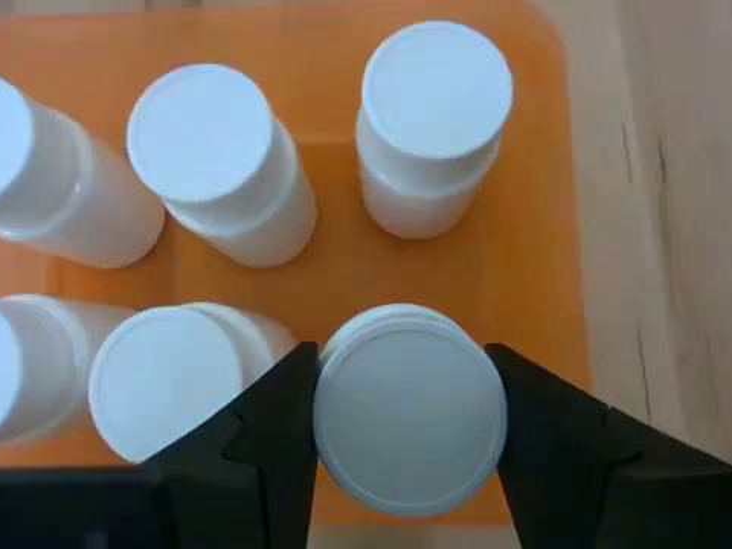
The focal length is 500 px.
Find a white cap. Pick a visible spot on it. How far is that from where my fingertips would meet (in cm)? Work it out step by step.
Where the fingertips would meet: pixel (402, 365), depth: about 11.0 cm
White cap: pixel (410, 412), depth: about 9.7 cm
Ahead = object depth - fingertip depth = 9.7 - 11.0 = -1.3 cm
Right of the fingertips: about 0.1 cm
Down from the fingertips: about 0.7 cm
Distance = sqrt(ahead^2 + right^2 + down^2) = sqrt((-1.3)^2 + 0.1^2 + 0.7^2) = 1.5 cm
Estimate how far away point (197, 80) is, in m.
0.119
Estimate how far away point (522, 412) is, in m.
0.083
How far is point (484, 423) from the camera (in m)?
0.095
